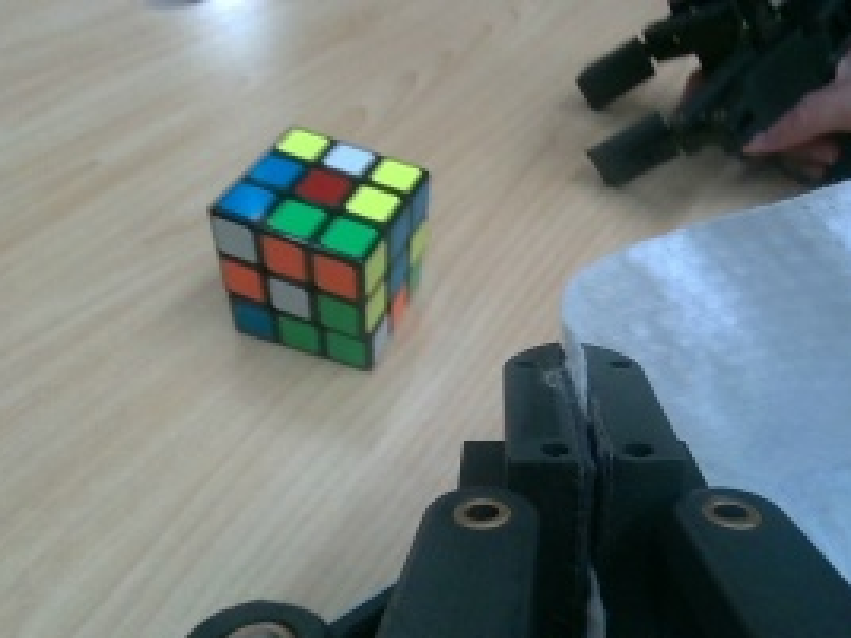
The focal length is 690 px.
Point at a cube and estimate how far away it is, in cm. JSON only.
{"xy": [322, 214], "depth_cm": 22.8}
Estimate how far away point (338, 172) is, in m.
0.242
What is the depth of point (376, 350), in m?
0.260
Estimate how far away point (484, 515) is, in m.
0.076
